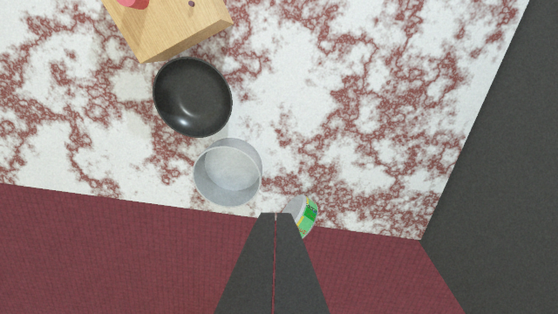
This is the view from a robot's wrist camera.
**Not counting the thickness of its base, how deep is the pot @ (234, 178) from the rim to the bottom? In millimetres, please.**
roughly 50 millimetres

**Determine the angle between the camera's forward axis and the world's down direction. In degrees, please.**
roughly 24°

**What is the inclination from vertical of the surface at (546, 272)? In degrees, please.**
roughly 0°

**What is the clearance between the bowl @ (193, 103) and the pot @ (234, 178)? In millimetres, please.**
roughly 16 millimetres

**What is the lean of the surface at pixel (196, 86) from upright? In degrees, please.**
roughly 90°

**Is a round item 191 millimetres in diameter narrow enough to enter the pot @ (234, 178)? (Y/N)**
N

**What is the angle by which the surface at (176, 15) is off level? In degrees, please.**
roughly 0°

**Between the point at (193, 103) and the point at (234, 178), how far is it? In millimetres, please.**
roughly 157 millimetres

